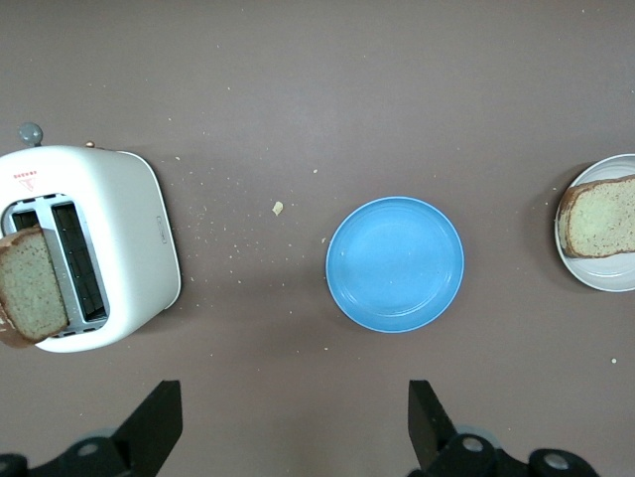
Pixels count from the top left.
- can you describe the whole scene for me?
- a white toaster sits on the left of a grey-brown surface with a slice of bread at its slots. an empty blue plate is near the middle, and another slice of bread rests on a white plate at the right edge. crumbs are scattered around, and two black gripper fingers reach in from the bottom.
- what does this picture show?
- it shows a toaster, two plates and two slices of bread on a crumb-covered surface, seen from above with black gripper fingers at the bottom.
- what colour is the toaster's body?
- the toaster's body is white.
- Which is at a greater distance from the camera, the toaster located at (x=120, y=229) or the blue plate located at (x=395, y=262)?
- That's the blue plate.
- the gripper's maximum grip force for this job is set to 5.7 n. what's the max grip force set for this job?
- the maximum grip force is set to 5.7 n.
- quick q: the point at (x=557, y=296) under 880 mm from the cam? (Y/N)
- Y
